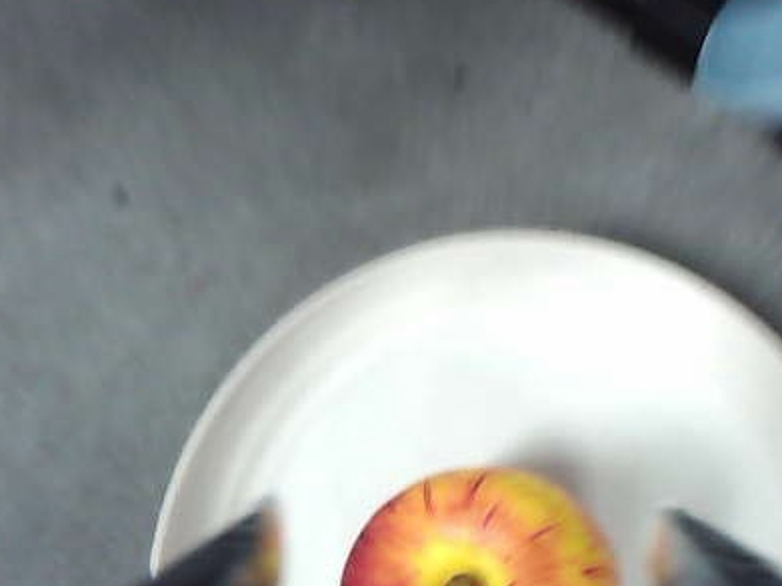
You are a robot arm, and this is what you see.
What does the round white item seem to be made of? Ceramic or plastic
Tell me how much farther the gripper must advance to line up with the plate @ (415, 357). Roughly is fine. 15 cm more.
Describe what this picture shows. A red and yellow apple sits on a white plate on a grey surface, with the two dark tips of a gripper on either side of it.
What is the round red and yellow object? An apple, possibly a fake one
